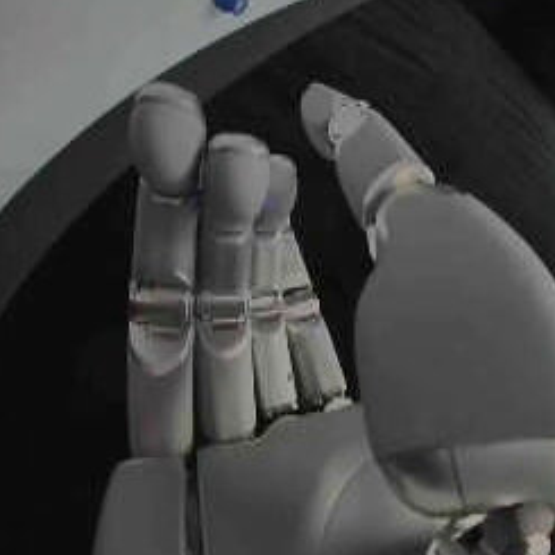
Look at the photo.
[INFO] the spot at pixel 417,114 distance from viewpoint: 1.052 metres
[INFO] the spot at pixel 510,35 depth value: 1.647 metres
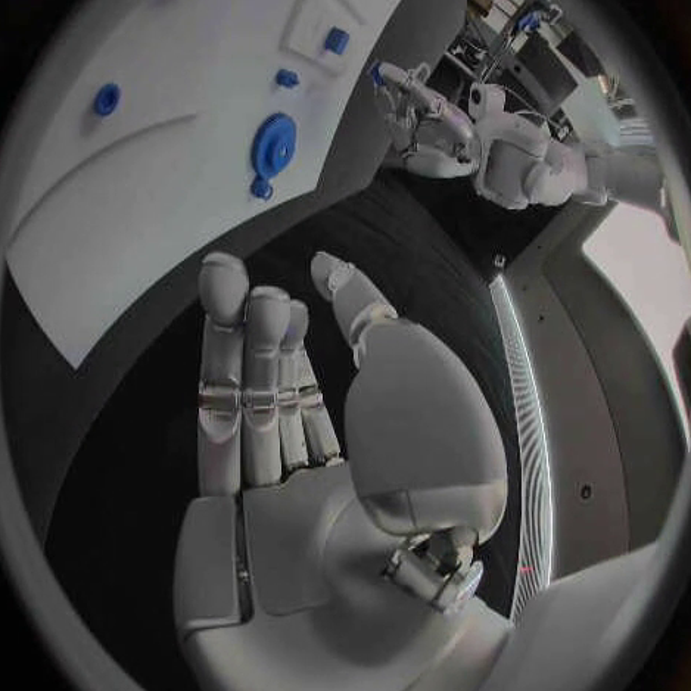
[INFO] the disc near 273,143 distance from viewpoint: 0.150 metres
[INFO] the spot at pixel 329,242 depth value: 1.059 metres
